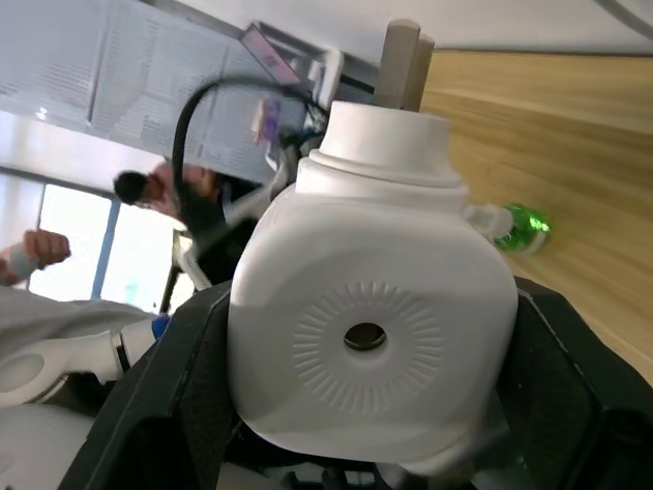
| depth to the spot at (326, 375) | 8.1 centimetres |
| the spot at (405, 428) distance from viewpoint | 8.5 centimetres |
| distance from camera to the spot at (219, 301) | 8.2 centimetres |
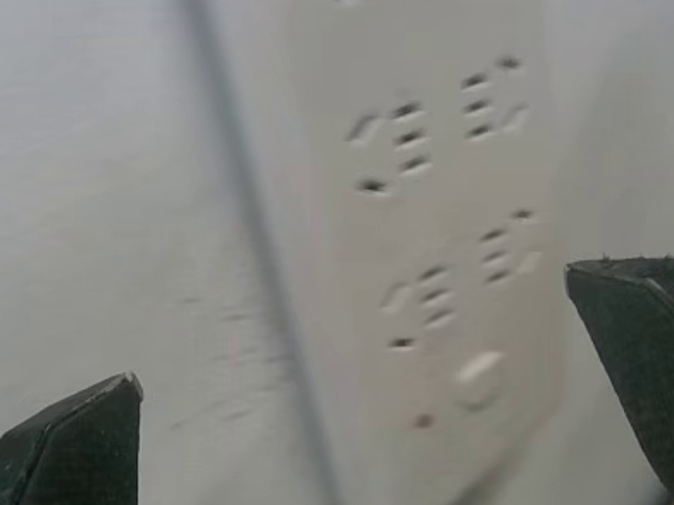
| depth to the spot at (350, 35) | 14.7 centimetres |
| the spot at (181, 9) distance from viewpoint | 14.6 centimetres |
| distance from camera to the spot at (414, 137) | 16.9 centimetres |
